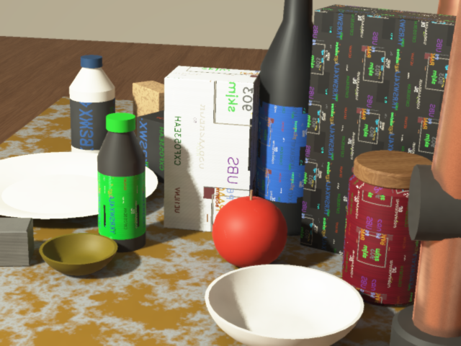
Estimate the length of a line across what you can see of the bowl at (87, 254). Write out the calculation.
True size: about 7.3 cm
Endpoints: (40, 254), (114, 254)
Size in pixels = 114 - 40 = 74 px
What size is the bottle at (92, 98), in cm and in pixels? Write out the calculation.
True size: about 13.7 cm
Endpoints: (92, 55), (92, 153)
Size in pixels = 153 - 55 = 98 px
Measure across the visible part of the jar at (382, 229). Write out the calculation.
True size: about 14.8 cm
Endpoints: (373, 304), (393, 150)
Size in pixels = sqrt((393 - 373)^2 + (304 - 150)^2) = 155 px
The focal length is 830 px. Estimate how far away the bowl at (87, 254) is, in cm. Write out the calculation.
Depth = focal length * true size / size in pixels = 830 * 7.3 / 74 = 81.9 cm
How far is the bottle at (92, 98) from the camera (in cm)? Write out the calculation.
Depth = focal length * true size / size in pixels = 830 * 13.7 / 98 = 116.0 cm
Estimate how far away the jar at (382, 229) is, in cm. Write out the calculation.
Depth = focal length * true size / size in pixels = 830 * 14.8 / 155 = 79.3 cm
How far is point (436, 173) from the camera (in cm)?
63.1
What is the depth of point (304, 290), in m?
0.778
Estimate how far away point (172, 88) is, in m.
0.900
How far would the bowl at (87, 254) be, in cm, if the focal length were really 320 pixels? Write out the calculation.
Depth = focal length * true size / size in pixels = 320 * 7.3 / 74 = 31.6 cm
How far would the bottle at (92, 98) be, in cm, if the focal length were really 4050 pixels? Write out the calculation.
Depth = focal length * true size / size in pixels = 4050 * 13.7 / 98 = 566.2 cm
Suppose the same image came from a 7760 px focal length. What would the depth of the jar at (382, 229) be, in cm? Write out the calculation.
Depth = focal length * true size / size in pixels = 7760 * 14.8 / 155 = 741.0 cm
